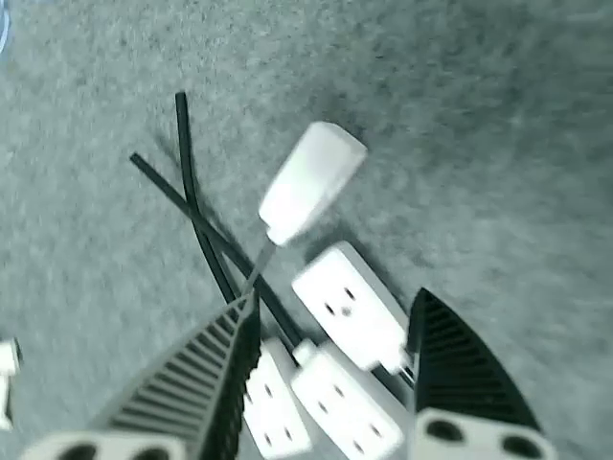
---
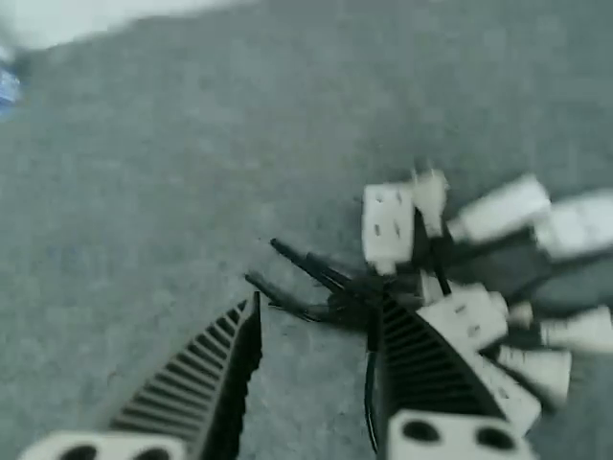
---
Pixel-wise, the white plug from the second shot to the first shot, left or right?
Left
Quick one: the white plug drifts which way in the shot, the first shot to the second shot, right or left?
Right
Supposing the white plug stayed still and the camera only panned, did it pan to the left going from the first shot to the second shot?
Yes
